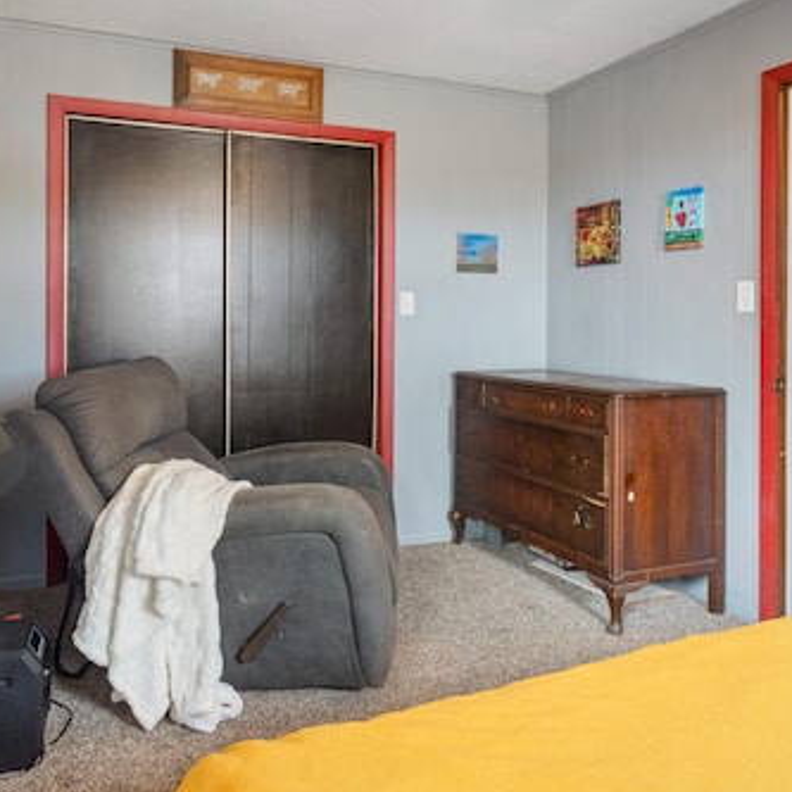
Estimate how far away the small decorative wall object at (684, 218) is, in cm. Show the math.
Edges: (684, 187), (683, 250)
True size ≈ 26.8 cm
Size in the image = √((684 − 683)² + (250 − 187)²) = 63 px
Focal length ≈ 730 px
Distance = focal length × true size ÷ size in the image = 730 × 26.8 ÷ 63 = 310.5 cm
